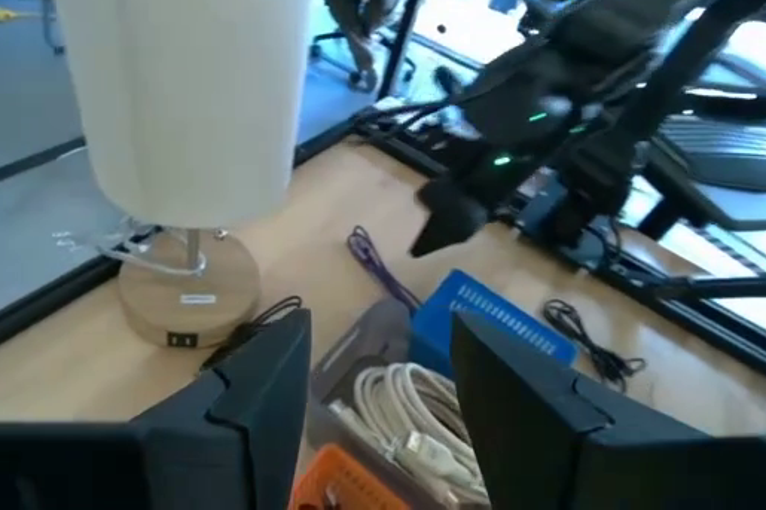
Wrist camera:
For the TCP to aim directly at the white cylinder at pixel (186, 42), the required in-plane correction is 0.089 meters to the left and 0.071 meters up.
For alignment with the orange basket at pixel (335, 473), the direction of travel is left.
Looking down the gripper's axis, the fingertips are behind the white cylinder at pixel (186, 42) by 0.176 meters.
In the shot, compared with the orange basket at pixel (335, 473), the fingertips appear higher.
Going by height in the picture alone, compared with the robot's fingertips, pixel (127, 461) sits lower.
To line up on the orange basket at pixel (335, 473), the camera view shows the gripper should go down.
